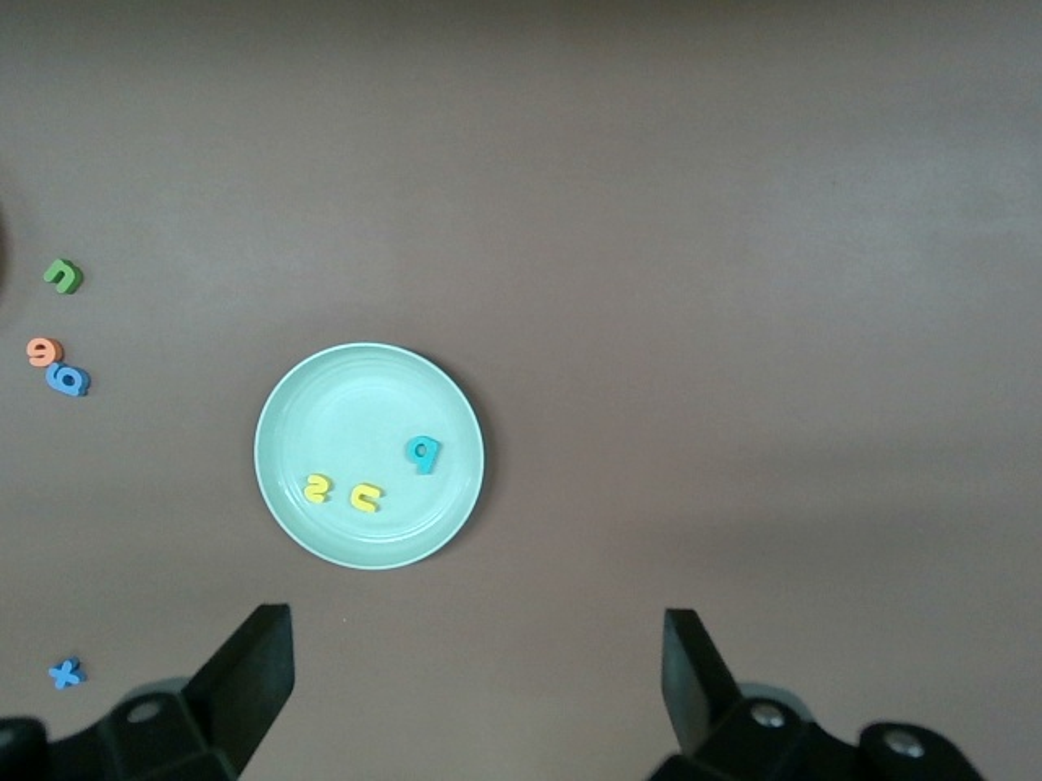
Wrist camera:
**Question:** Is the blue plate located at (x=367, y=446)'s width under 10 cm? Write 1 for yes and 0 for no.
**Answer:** 0

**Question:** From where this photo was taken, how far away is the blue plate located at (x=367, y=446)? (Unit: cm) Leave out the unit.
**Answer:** 55.8

